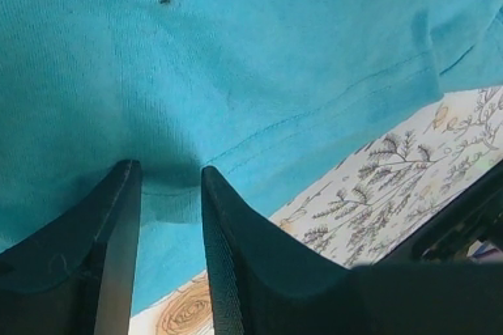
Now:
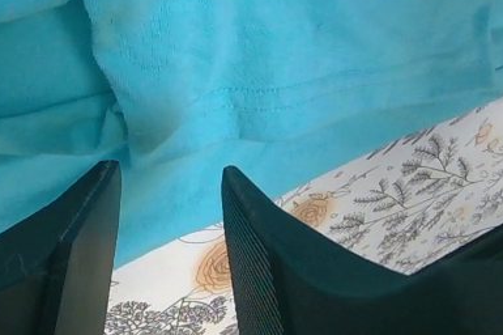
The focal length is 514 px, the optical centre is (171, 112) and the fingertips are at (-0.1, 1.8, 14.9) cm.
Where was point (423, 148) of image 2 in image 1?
[378, 150]
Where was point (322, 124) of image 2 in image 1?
[254, 186]
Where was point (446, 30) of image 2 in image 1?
[381, 46]
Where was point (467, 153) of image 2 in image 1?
[426, 139]
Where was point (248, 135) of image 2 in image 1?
[171, 223]
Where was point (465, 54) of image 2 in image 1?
[406, 66]
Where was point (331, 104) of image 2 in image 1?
[260, 164]
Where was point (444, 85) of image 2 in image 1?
[388, 105]
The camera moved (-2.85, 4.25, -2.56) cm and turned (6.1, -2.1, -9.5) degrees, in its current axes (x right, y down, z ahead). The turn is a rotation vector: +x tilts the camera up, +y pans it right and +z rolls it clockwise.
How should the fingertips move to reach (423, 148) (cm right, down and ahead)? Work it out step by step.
Match in image 1: (378, 150)
Lens distortion: small
Without the rotation = (378, 150) rotated by (-6.1, 2.1, 9.5) degrees = (390, 243)
Shift in y = 243 − 148 = 95 px
Pixels from centre = 243 − 112 = 131 px
Depth = (focal length × move down − pixels from centre × move ahead) ÷ shift = (514 × 4.25 − 131 × (-2.56)) ÷ 95 = (2184.5 − (-335.36)) ÷ 95 = 2519.86 ÷ 95 = 26.5 cm
Right of the camera = (x − centre x) × depth ÷ focal length = (423 − 171) × 26.5 ÷ 514 = 13.0 cm
Down from the camera = (y − centre y) × depth ÷ focal length = (148 − 112) × 26.5 ÷ 514 = 1.9 cm
Offset = (right, down, depth) − fingertips = (13.0, 1.9, 26.5) − (-0.1, 1.8, 14.9) = (13.1, 0.1, 11.6) cm
Between the fingers? no
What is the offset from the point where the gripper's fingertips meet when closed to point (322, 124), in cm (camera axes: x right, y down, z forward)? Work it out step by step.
Match in image 1: (254, 186)
Lens distortion: small
Without the rotation = (254, 186) rotated by (-6.1, 2.1, 9.5) degrees = (257, 258)
Shift in y = 258 − 124 = 134 px
Pixels from centre = 258 − 112 = 146 px
Depth = (focal length × move down − pixels from centre × move ahead) ÷ shift = (514 × 4.25 − 146 × (-2.56)) ÷ 134 = (2184.5 − (-373.76)) ÷ 134 = 2558.26 ÷ 134 = 19.1 cm
Right of the camera = (x − centre x) × depth ÷ focal length = (322 − 171) × 19.1 ÷ 514 = 5.6 cm
Down from the camera = (y − centre y) × depth ÷ focal length = (124 − 112) × 19.1 ÷ 514 = 0.4 cm
Offset = (right, down, depth) − fingertips = (5.6, 0.4, 19.1) − (-0.1, 1.8, 14.9) = (5.7, -1.4, 4.2) cm
Between the fingers? no
